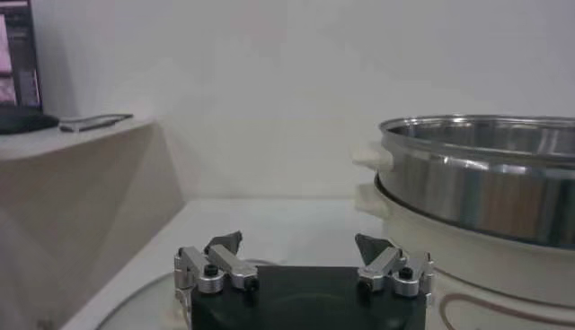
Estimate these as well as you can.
(1) How far away does the spot at <394, 42> sit from the point where this was shot?
Solution: 62.3 centimeters
(2) hey which is further back, the spot at <154, 261> or the spot at <29, 62>
Solution: the spot at <29, 62>
(3) Has the spot at <187, 53> got more than 30 centimeters of space between it and the camera? (yes/no)
Solution: yes
(4) How much distance separates the camera from the spot at <499, 306>?
Solution: 25.1 centimeters
(5) How far would I have to move to get from the spot at <151, 158> to the spot at <411, 27> in a straight line?
Solution: 66.6 centimeters
(6) For this image, determine the depth of the spot at <411, 27>.
Solution: 61.4 centimeters
(7) Can you measure the spot at <499, 306> to the spot at <29, 62>?
Solution: 93.9 centimeters
(8) depth of the spot at <151, 158>
Solution: 73.4 centimeters
